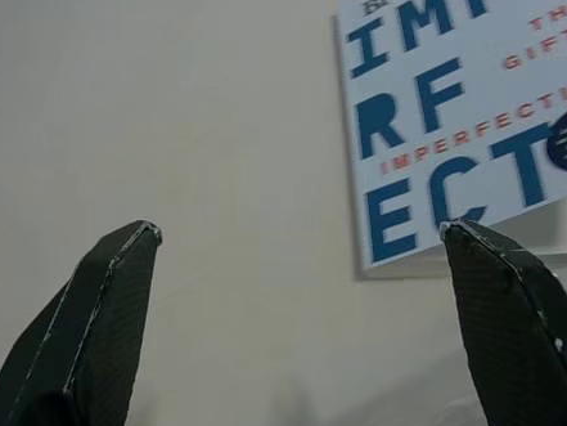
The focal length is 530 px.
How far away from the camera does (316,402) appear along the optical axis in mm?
239

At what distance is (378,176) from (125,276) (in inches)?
7.86

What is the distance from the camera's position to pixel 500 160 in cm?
22.9

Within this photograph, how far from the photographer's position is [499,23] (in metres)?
0.260

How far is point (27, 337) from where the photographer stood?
0.240 ft

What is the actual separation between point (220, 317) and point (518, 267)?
196mm

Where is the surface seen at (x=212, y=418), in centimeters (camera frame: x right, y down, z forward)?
(-3.1, 9.1, 23.8)

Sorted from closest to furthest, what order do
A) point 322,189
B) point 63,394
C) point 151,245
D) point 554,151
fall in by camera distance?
point 63,394, point 151,245, point 554,151, point 322,189

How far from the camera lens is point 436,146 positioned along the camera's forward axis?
0.837 feet

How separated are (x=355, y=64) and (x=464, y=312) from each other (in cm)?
23.9

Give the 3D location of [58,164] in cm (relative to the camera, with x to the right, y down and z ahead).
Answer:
(-15.3, -3.3, 35.4)

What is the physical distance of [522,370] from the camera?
8.0cm

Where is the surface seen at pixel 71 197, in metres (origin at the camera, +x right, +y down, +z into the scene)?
(-0.135, -0.010, 0.333)

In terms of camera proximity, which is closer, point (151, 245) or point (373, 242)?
point (151, 245)

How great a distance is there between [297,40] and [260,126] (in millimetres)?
84

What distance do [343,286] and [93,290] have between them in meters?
0.191

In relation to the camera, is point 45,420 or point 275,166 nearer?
point 45,420

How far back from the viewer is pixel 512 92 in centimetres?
24.0

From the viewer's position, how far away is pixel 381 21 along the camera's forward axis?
319 mm

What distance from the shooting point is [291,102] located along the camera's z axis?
33.7 centimetres

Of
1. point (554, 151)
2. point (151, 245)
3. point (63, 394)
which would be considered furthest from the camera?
point (554, 151)

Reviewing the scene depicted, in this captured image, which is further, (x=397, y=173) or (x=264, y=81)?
(x=264, y=81)

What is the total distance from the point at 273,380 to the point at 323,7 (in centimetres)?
27.1
